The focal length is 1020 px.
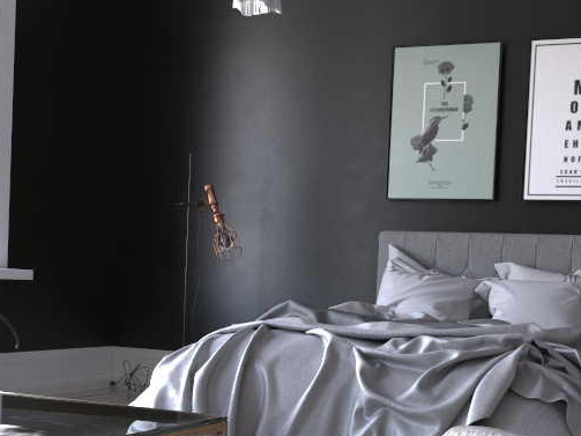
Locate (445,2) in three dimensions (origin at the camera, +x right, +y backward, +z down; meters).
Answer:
(1.07, -7.23, -1.48)

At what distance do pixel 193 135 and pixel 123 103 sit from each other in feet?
2.35

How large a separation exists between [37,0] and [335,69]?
7.08ft

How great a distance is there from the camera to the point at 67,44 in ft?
25.6

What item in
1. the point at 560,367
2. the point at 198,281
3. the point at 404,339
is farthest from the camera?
the point at 198,281

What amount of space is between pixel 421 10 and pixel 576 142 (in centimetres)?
148

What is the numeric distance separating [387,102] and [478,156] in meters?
0.81

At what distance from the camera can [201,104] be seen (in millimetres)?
8058

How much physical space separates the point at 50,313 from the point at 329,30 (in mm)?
2912

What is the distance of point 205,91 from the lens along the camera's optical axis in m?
8.05

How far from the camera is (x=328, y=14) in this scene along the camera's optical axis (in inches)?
300

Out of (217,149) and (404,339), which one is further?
(217,149)

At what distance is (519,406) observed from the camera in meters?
4.02

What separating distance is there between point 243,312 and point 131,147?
65.1 inches

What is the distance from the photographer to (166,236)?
26.6 ft

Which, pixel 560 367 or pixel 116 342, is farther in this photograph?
pixel 116 342

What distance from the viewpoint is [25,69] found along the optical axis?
291 inches

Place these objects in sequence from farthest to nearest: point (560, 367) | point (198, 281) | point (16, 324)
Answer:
1. point (198, 281)
2. point (16, 324)
3. point (560, 367)

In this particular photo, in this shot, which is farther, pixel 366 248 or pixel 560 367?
pixel 366 248

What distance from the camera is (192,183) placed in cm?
805

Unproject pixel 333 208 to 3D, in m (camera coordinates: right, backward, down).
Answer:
(0.31, -7.49, -0.06)

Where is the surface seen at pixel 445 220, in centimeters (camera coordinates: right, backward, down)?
(108, -711, 2)

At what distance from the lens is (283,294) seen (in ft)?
25.0
